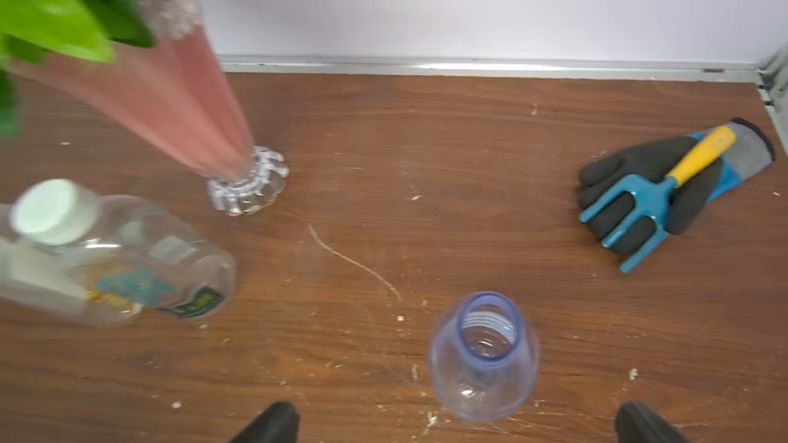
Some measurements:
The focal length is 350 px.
How far is the fingertip position from the pink flower vase located at (163, 91)? (in inches) Just the number.
12.4
Is the white cap located at (56, 212) leftward or rightward of the gripper?
left
Estimate the distance from the fingertips to the dark glove located at (648, 160). (in inches) Just the number.
16.6
